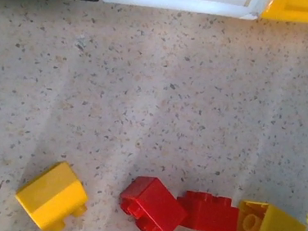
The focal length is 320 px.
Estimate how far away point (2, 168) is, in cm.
19.0
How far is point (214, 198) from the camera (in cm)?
21.7
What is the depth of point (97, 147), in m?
0.213
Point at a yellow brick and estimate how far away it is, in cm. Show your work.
Pixel: (53, 196)
Edge pixels: (30, 216), (80, 181)
Size in the image = sqrt((80 - 30)^2 + (216 - 181)^2) = 61 px
Actual size ≈ 3.1 cm
Depth = focal length * actual size / size in the image = 320 * 3.1 / 61 = 16.3 cm
